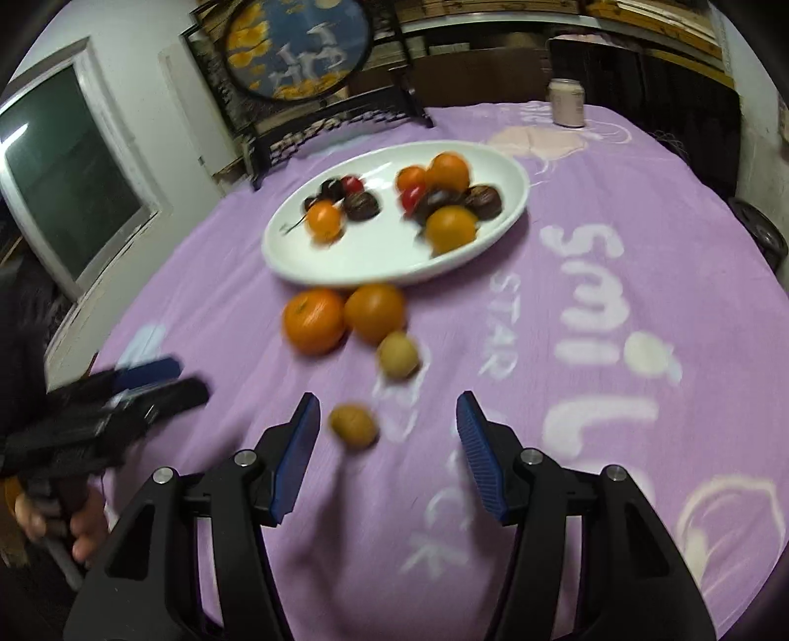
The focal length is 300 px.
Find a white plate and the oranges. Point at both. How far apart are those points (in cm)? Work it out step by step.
White plate: pixel (354, 256), depth ~ 25.4 cm
Oranges: pixel (376, 312), depth ~ 17.6 cm
Offset across the image ~ 5.6 cm
Depth offset = 25.4 - 17.6 = 7.8 cm
Straight-line distance = sqrt(offset across the image**2 + depth offset**2) = sqrt(5.6**2 + 7.8**2) = 9.6 cm
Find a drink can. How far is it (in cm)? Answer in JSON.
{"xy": [567, 104], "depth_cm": 35.0}
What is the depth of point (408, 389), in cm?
16.8
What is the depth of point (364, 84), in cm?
99.5
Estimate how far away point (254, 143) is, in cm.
51.5
